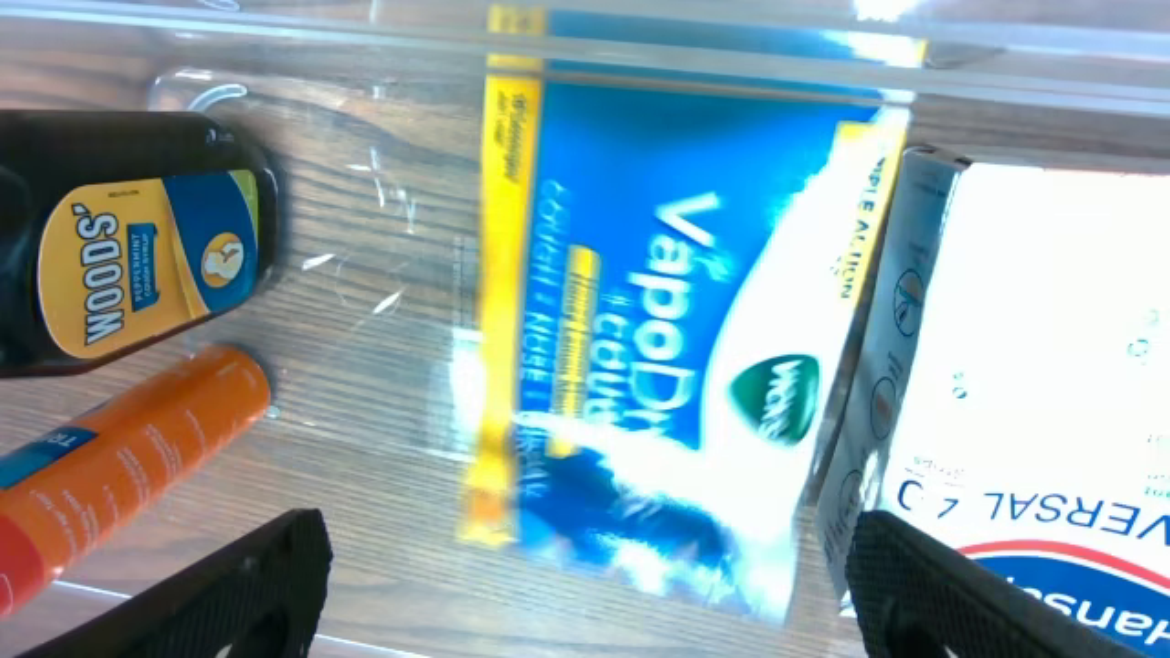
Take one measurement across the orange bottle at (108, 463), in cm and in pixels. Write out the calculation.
Real size ≈ 2.6 cm
Edge pixels: (75, 420), (144, 508)
Apparent size = √((144 − 75)² + (508 − 420)²) = 112 px
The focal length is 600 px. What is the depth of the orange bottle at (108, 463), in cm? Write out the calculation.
Depth = focal length × real size ÷ apparent size = 600 × 2.6 ÷ 112 = 13.9 cm
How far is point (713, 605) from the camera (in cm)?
19.7
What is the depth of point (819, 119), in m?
0.11
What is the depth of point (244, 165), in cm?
15.1
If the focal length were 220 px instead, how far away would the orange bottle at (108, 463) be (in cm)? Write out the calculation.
Depth = focal length × real size ÷ apparent size = 220 × 2.6 ÷ 112 = 5.1 cm
